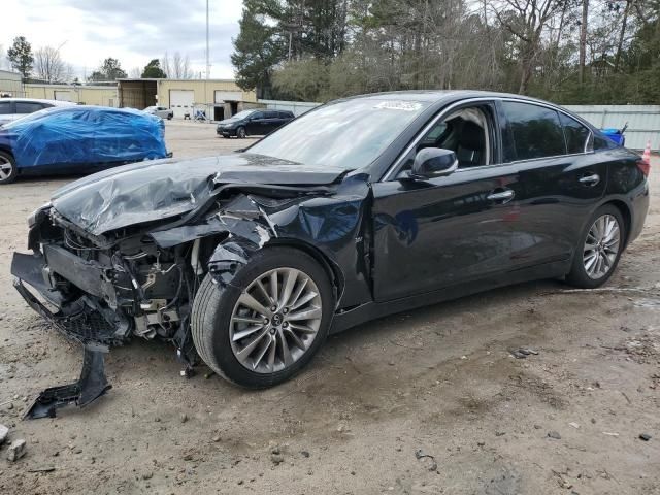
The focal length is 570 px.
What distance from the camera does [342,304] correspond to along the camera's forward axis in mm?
3482

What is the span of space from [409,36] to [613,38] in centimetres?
1204

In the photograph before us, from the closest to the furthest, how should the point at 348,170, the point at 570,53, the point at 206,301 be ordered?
1. the point at 206,301
2. the point at 348,170
3. the point at 570,53

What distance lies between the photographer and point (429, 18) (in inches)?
1356

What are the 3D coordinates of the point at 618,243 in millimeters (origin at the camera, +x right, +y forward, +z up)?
(2635, 5191, 33)

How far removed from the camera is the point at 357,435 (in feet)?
9.25

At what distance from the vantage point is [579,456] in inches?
105

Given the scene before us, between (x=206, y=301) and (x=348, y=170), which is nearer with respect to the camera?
(x=206, y=301)

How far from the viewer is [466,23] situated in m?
31.1

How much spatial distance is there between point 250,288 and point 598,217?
11.0 ft

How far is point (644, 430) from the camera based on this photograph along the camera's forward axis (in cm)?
291

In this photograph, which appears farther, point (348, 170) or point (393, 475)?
point (348, 170)

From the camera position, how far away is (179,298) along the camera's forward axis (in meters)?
3.21

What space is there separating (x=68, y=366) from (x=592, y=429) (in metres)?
2.98

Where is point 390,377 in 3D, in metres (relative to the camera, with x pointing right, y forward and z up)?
(0.36, 3.41, -0.78)

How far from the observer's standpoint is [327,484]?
8.07 feet

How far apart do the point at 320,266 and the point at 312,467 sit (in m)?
1.16

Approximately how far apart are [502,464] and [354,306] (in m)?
1.30

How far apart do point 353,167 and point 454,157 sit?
0.64 m

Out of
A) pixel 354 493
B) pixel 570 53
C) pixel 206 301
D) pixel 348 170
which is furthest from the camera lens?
pixel 570 53

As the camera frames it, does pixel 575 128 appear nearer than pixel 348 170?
No

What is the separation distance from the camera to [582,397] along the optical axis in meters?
3.22

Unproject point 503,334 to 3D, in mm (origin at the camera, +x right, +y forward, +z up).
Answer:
(1255, 4102, -629)
